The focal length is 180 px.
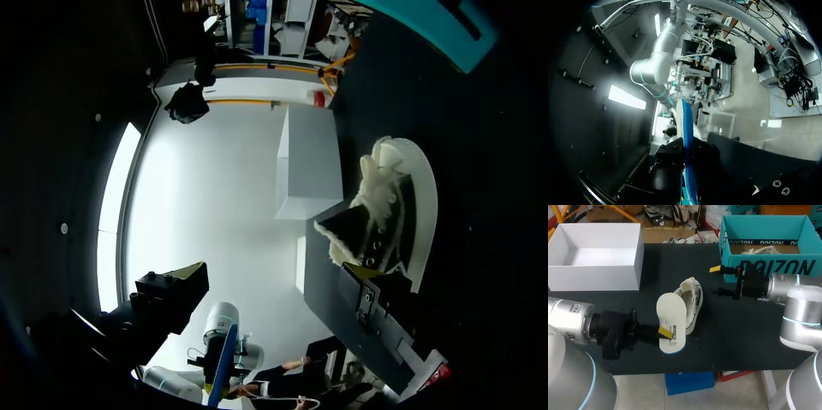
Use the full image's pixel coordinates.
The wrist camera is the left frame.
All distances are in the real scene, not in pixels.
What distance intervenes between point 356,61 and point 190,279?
1.638 ft

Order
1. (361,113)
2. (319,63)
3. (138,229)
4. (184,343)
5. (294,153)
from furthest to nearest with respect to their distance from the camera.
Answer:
1. (319,63)
2. (138,229)
3. (184,343)
4. (294,153)
5. (361,113)

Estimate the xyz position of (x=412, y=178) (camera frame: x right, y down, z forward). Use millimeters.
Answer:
(148, -27, 153)

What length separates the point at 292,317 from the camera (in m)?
1.464

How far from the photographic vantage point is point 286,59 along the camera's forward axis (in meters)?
1.708

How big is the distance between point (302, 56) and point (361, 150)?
216.5 cm

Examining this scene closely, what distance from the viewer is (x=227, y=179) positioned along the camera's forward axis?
67.71 inches

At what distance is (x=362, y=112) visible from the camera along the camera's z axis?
12.59 inches

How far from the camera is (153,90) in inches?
67.31

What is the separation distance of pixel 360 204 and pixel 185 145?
2054 mm

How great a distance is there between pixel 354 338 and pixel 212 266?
1495 millimetres

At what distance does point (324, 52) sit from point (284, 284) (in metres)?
2.728

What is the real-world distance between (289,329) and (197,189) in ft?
5.443

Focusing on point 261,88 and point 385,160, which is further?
point 261,88

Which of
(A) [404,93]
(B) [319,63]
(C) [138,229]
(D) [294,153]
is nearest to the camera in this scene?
(A) [404,93]

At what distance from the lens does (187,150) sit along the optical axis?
177.5 centimetres

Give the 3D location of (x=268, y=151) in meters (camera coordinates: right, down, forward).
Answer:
(-0.069, -0.527, 1.808)

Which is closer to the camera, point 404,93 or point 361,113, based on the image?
point 404,93

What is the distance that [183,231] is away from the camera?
5.181 ft

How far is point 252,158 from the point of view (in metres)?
1.781

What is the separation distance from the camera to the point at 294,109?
0.472 m

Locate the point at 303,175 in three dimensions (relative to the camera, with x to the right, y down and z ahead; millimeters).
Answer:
(68, -68, 428)

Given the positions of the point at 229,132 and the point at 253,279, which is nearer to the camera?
the point at 253,279
